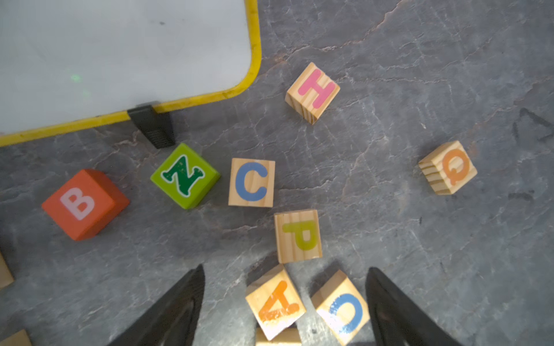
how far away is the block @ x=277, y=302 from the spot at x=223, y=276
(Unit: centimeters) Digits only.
4.0
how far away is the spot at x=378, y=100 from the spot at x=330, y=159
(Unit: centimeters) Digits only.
6.6
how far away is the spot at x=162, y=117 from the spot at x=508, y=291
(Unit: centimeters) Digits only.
29.8
